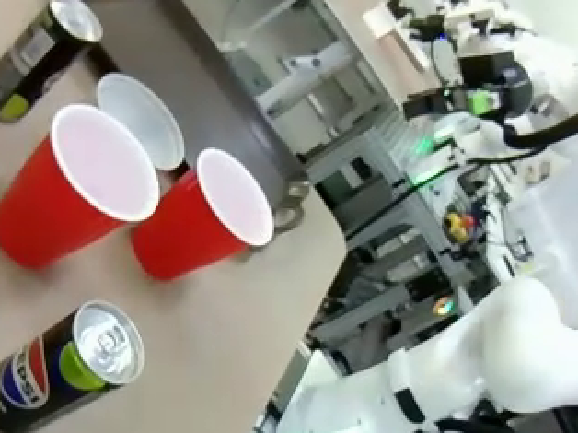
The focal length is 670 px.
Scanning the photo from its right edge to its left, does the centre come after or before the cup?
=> Before.
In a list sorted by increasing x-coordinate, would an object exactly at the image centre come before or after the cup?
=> After.
